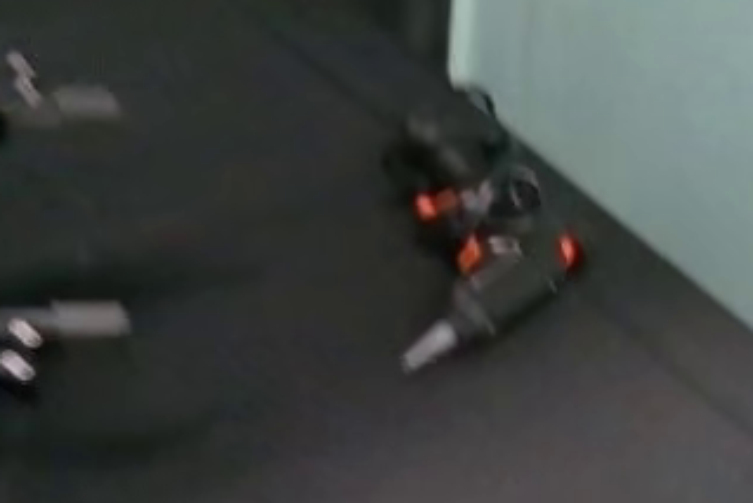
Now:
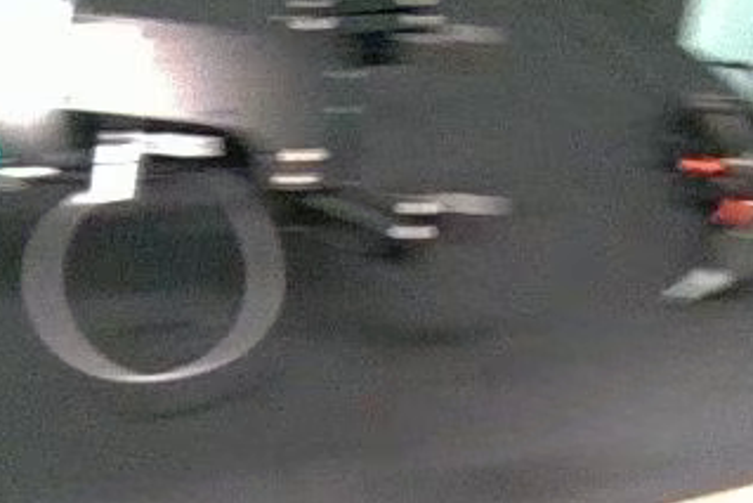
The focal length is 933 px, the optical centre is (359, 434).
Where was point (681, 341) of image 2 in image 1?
[413, 413]
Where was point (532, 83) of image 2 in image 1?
[253, 121]
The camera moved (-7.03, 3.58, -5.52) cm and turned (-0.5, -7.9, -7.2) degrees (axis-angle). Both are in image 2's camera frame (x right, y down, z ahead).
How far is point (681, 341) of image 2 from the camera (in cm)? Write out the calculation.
In image 1: (413, 413)
Lens distortion: small
Corrected for the turn = (413, 413) rotated by (0.5, 7.9, 7.2) degrees = (546, 420)
Disparity in x = 546 - 681 = -135 px
Pixels from centre = 546 - 359 = 187 px
Depth = (focal length * move right - pixels from centre * move ahead) / disparity = (933 * (-7.03) - 187 * (-5.52)) / (-135) = (-6558.99 - (-1032.24)) / (-135) = -5526.75 / (-135) = 40.9 cm
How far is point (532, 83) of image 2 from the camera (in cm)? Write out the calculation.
In image 1: (253, 121)
Lens distortion: small
Corrected for the turn = (253, 121) rotated by (0.5, 7.9, 7.2) degrees = (422, 110)
Disparity in x = 422 - 532 = -110 px
Pixels from centre = 422 - 359 = 63 px
Depth = (focal length * move right - pixels from centre * move ahead) / disparity = (933 * (-7.03) - 63 * (-5.52)) / (-110) = (-6558.99 - (-347.76)) / (-110) = -6211.23 / (-110) = 56.5 cm
